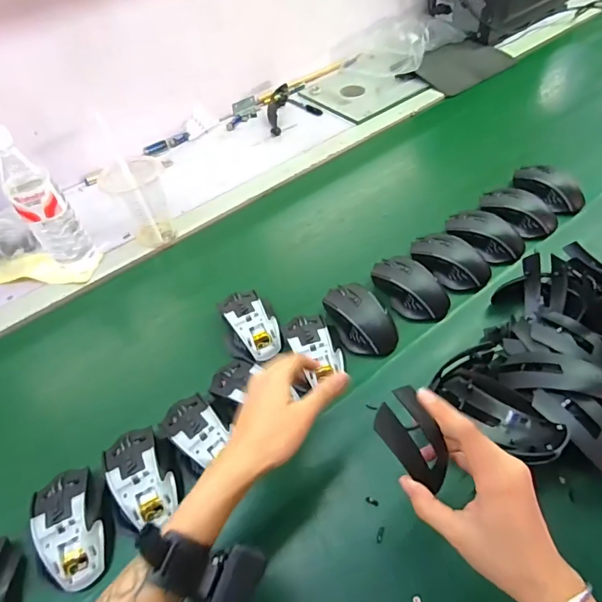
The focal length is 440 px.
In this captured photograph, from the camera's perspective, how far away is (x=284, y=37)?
0.98 metres

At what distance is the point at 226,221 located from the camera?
715 millimetres

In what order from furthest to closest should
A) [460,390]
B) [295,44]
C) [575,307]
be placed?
[295,44], [575,307], [460,390]

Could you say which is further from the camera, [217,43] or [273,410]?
[217,43]

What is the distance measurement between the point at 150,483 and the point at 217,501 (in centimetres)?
15.0

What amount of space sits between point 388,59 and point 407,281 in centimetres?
72.2

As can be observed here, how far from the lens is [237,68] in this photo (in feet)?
3.10

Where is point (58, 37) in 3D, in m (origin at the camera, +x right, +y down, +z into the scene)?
(-0.400, -0.435, 0.732)

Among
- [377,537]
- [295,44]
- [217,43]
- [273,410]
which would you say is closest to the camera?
[273,410]

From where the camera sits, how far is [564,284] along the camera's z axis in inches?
20.98

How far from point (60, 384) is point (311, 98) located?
781 millimetres

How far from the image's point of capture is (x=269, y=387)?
0.40 m

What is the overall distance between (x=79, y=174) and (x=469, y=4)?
96.3cm

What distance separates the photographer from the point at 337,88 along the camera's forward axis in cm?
102.7

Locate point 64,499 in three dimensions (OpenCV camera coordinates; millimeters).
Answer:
(-246, 206, 462)

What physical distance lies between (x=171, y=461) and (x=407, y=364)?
294mm

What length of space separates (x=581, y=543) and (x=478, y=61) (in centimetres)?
100.7

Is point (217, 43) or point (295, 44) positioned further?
point (295, 44)

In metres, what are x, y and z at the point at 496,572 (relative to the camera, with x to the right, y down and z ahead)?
(0.138, 0.191, 0.312)

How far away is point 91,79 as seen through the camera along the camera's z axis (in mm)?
802

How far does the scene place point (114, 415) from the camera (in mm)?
791

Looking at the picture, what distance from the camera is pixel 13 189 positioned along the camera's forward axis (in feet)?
2.00

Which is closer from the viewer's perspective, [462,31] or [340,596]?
[340,596]
